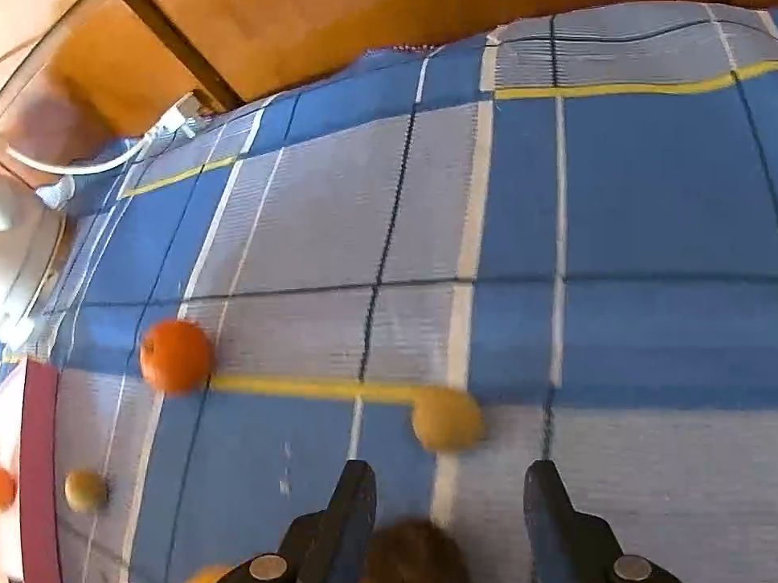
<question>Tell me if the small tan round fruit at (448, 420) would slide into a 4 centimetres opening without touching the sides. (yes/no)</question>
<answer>yes</answer>
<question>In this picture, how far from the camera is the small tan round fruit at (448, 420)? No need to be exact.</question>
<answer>Approximately 17 centimetres.</answer>
